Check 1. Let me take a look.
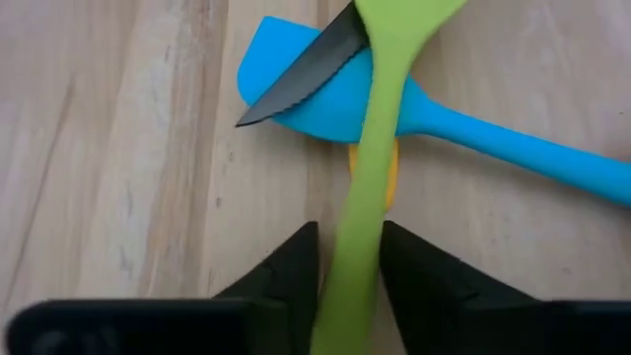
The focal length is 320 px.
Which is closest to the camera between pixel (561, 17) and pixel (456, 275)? pixel (456, 275)
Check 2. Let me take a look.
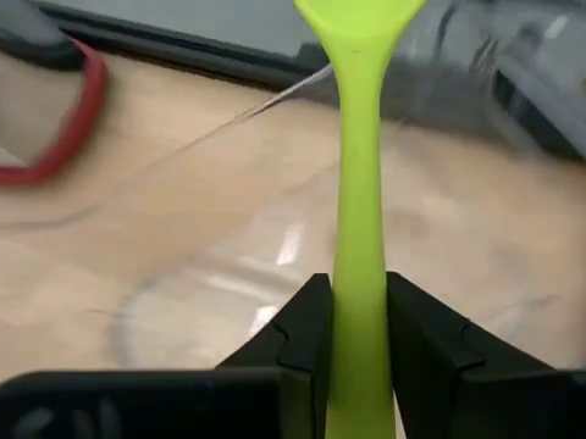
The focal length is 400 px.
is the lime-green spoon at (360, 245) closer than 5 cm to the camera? No
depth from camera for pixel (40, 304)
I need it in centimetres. 26.5
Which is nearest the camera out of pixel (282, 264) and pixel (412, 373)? pixel (412, 373)
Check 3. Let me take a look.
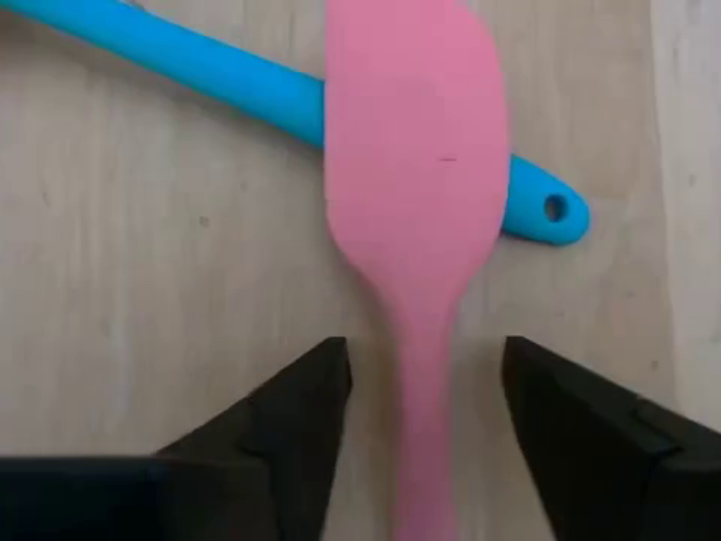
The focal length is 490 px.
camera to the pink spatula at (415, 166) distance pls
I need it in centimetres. 8.3
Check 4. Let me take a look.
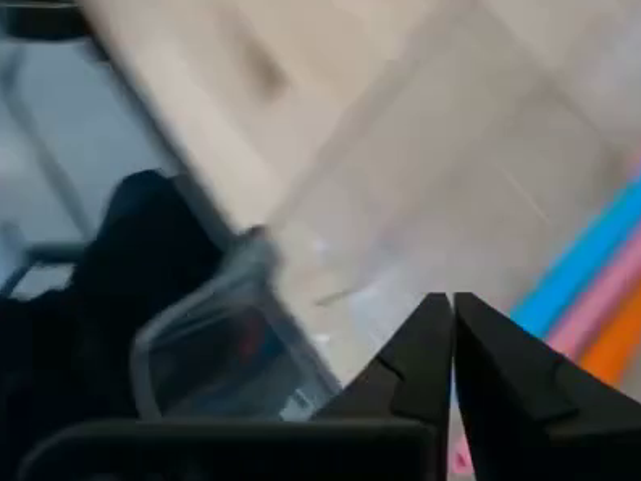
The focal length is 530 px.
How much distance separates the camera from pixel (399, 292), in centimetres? 25.2
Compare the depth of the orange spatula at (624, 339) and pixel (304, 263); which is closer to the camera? orange spatula at (624, 339)
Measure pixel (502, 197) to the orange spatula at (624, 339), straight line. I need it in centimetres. 7.1
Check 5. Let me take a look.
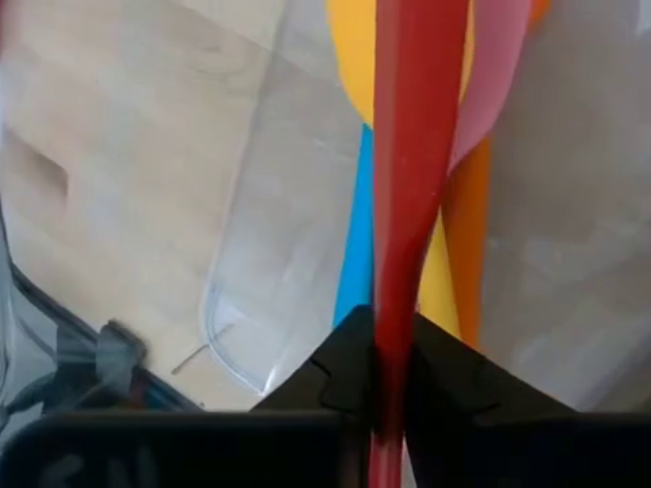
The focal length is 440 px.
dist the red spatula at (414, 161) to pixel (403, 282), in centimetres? 2.0
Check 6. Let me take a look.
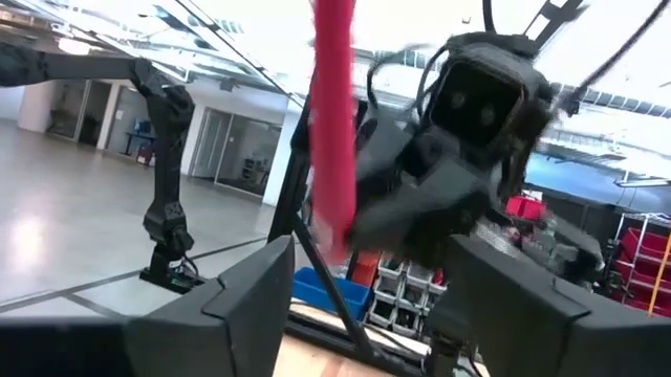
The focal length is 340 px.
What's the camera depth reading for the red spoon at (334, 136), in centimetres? 11.1
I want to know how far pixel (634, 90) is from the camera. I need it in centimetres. 364.0
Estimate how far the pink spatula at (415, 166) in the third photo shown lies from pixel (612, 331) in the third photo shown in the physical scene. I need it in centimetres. 5.5
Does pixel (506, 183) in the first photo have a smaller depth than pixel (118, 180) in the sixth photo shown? Yes
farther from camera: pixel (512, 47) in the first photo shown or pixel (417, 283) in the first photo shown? pixel (512, 47) in the first photo shown
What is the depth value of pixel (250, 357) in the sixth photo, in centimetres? 6.9
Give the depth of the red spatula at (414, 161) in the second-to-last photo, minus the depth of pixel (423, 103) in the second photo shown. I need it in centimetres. -21.2
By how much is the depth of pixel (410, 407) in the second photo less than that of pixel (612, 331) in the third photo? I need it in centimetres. 2.1
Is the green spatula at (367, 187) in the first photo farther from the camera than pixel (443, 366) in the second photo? Yes
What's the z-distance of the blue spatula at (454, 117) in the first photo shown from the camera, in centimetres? 8.8
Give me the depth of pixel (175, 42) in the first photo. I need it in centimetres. 12.2
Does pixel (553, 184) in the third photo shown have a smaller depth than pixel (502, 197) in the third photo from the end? Yes
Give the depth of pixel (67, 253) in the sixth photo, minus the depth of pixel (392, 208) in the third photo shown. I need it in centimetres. 249.0
